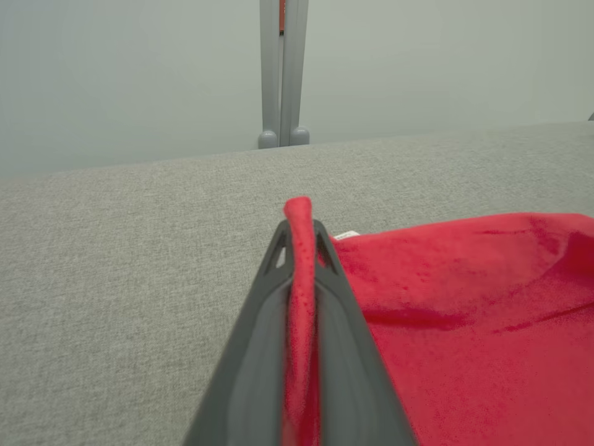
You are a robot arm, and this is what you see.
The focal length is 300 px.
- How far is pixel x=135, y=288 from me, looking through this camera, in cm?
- 17 cm
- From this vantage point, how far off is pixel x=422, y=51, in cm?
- 58 cm
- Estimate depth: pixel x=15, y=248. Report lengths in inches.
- 7 in
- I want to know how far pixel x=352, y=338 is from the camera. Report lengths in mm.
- 64 mm
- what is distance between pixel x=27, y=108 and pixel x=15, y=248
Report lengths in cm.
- 41 cm
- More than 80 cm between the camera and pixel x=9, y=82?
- Nope
